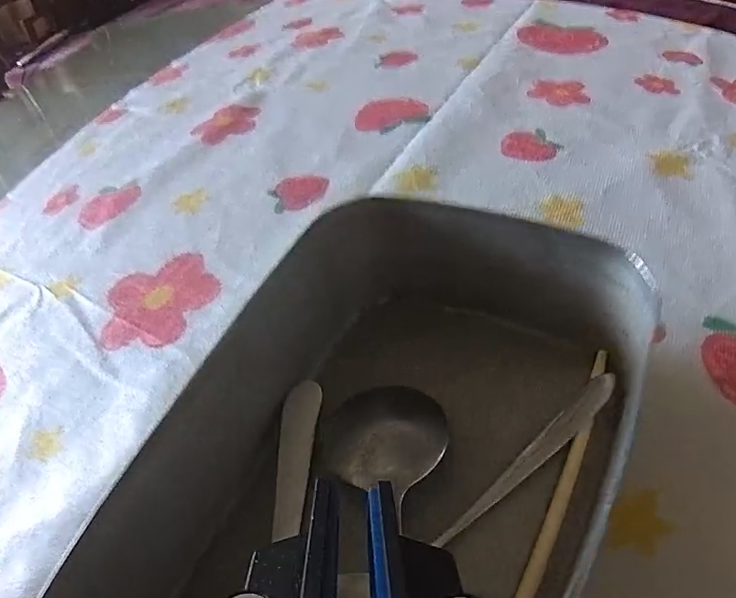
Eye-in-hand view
Input: So how far away from us is the spot at (322, 182) in this picture? Answer in a sentence.
Output: Seen from the camera, the spot at (322, 182) lies at a depth of 31.8cm.
Input: So how far away from us is the spot at (597, 416) in this picture? Answer in a sentence.
Output: Seen from the camera, the spot at (597, 416) lies at a depth of 18.5cm.
Input: So how far away from us is the spot at (213, 106) in this picture? Answer in a sentence.
Output: Seen from the camera, the spot at (213, 106) lies at a depth of 43.0cm.
Input: So how far away from us is the spot at (2, 532) in this picture? Answer in a sentence.
Output: Seen from the camera, the spot at (2, 532) lies at a depth of 19.0cm.
Input: So how far away from us is the spot at (147, 430) in this picture? Answer in a sentence.
Output: Seen from the camera, the spot at (147, 430) lies at a depth of 21.5cm.
Input: So how far away from us is the spot at (423, 171) in this picture? Answer in a sentence.
Output: Seen from the camera, the spot at (423, 171) lies at a depth of 30.8cm.
Input: Work out how far the spot at (423, 171) is from the spot at (147, 430). Answer in a sentence.
Output: In the real scene, the spot at (423, 171) and the spot at (147, 430) are separated by 19.7cm, point to point.
Input: Find the depth of the spot at (534, 94). Answer in a sentence.
Output: In camera coordinates, the spot at (534, 94) has a depth of 35.9cm.
